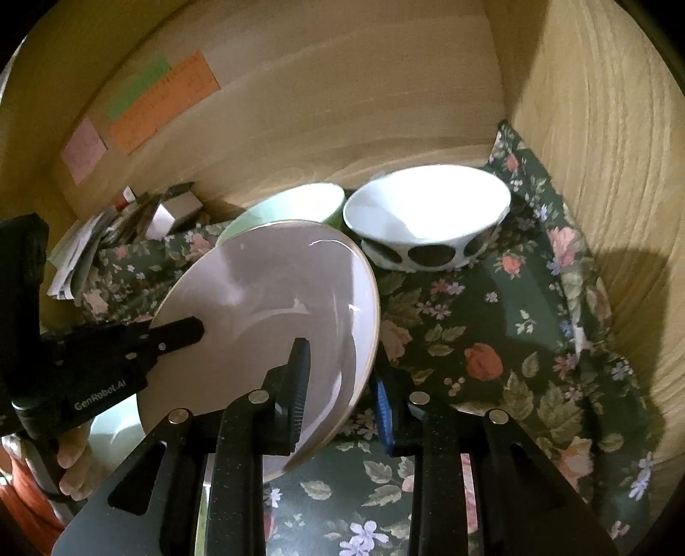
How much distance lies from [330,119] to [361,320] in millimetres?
248

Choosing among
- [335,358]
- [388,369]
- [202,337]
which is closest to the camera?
[388,369]

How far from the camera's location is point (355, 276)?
133 mm

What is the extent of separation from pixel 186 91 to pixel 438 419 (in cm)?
38.8

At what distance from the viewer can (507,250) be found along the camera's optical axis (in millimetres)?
193

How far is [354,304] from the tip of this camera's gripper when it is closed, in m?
0.028

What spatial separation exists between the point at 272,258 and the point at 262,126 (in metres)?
0.201

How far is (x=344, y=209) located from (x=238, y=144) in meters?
0.184

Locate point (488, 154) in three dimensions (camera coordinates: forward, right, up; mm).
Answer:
(261, 189, 161)

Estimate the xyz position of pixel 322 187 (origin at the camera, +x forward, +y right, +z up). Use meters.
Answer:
(0.292, -0.016, 0.112)

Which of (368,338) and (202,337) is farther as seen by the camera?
(202,337)

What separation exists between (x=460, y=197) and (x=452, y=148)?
87 mm

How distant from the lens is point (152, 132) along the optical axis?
263 mm

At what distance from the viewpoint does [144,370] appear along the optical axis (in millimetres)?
124

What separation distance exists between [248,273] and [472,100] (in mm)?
296

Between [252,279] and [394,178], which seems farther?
[394,178]

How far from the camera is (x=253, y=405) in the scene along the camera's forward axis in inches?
2.88

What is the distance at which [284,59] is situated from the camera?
205mm

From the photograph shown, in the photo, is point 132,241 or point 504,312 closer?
point 504,312

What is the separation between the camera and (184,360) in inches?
6.05

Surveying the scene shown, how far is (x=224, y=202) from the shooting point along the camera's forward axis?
13.90 inches

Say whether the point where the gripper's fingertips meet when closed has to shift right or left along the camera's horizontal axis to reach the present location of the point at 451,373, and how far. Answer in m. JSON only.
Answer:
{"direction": "right", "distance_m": 0.072}

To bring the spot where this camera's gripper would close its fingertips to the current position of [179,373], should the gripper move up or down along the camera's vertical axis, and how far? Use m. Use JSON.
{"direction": "down", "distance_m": 0.023}

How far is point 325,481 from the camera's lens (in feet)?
0.392

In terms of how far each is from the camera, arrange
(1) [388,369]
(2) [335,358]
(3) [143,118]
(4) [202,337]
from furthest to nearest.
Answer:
(3) [143,118] > (4) [202,337] > (2) [335,358] > (1) [388,369]

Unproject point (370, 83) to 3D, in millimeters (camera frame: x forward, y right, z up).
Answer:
(223, 38, 216)

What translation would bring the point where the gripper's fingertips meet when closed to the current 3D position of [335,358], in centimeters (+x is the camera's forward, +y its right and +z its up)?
(1.2, -0.1, -0.4)
